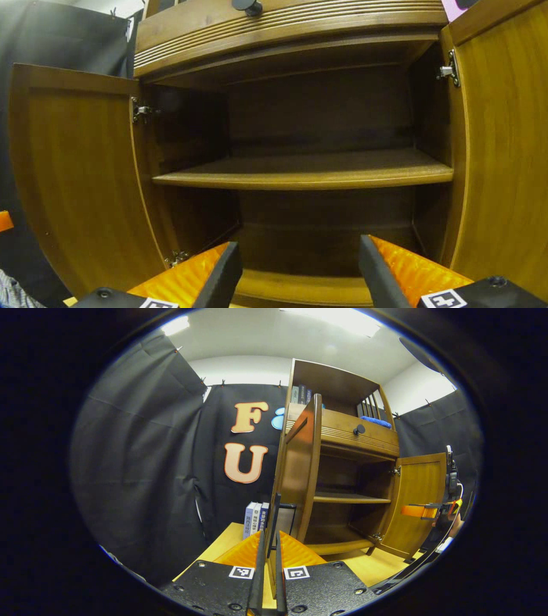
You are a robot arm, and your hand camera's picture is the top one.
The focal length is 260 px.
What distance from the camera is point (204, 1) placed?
389 millimetres

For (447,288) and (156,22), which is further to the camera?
(156,22)

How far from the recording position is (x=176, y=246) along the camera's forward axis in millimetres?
502

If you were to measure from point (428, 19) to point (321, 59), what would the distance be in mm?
209

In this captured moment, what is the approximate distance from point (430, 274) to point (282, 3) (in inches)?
16.78

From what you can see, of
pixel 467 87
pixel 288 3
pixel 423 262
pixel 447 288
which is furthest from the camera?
pixel 288 3

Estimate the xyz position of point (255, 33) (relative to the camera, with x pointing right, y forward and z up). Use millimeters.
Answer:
(-33, 357, 219)

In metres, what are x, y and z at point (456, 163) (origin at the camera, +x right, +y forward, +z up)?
(0.244, 0.271, -0.019)

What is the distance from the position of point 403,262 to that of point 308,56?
1.241ft

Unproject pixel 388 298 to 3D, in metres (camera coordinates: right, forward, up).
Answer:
(0.047, 0.082, -0.072)

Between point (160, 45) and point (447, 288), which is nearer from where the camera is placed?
point (447, 288)

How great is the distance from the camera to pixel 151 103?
0.474m

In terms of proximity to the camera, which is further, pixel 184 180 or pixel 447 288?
pixel 184 180

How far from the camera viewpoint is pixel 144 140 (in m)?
0.450

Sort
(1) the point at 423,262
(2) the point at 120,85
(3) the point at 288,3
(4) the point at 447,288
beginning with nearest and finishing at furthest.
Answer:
(4) the point at 447,288 → (1) the point at 423,262 → (3) the point at 288,3 → (2) the point at 120,85

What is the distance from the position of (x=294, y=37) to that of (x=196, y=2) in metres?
0.247

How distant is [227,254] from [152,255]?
0.404 metres

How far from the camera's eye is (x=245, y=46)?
14.66 inches

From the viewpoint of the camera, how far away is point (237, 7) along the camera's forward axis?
0.321 meters

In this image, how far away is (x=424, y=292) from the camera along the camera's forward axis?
0.075 m

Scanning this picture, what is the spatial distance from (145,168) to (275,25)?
0.382m

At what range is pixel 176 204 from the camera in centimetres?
52.3

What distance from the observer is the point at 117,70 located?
1.069 metres
